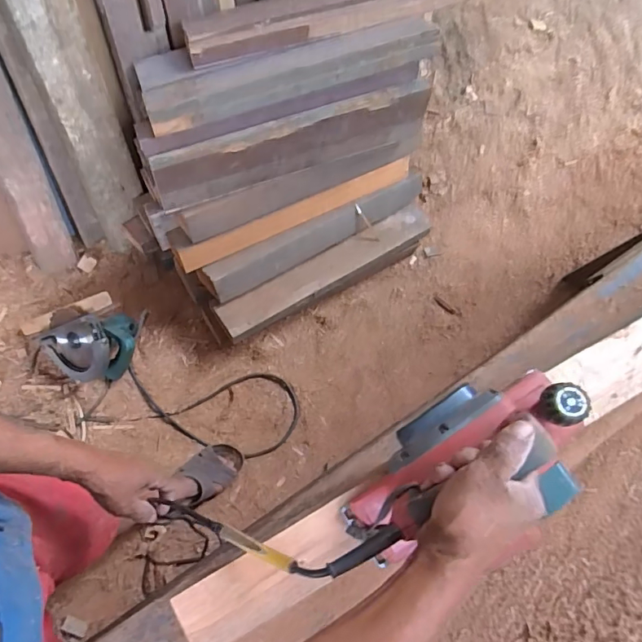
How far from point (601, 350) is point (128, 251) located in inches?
48.67

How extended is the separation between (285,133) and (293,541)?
0.89m

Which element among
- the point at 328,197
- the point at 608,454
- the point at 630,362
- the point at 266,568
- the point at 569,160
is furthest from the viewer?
the point at 569,160

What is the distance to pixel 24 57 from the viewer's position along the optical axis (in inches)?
39.35

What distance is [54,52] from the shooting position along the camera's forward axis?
1016 millimetres

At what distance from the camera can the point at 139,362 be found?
1.26m

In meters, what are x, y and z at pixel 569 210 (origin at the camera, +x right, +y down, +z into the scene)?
(0.738, -0.323, 1.615)

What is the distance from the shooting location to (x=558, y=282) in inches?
58.04

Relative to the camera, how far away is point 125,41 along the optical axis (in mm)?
1159

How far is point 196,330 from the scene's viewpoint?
1.31 meters

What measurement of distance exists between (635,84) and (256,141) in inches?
59.94

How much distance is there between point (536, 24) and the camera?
2045 mm

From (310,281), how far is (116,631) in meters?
0.94

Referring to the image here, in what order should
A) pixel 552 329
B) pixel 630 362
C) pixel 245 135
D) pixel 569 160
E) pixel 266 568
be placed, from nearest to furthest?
pixel 266 568
pixel 630 362
pixel 552 329
pixel 245 135
pixel 569 160

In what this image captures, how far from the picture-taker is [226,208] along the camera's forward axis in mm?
1176

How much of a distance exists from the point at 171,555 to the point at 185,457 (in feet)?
0.80

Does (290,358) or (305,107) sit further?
(290,358)

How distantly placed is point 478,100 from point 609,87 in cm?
45.7

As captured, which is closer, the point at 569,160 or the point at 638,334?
the point at 638,334

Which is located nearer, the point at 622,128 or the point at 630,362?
the point at 630,362

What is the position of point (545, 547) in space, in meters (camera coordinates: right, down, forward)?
(0.346, 0.363, 0.781)

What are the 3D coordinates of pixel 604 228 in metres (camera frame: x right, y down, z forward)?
(0.811, -0.259, 1.566)

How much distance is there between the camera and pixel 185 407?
1.26 meters
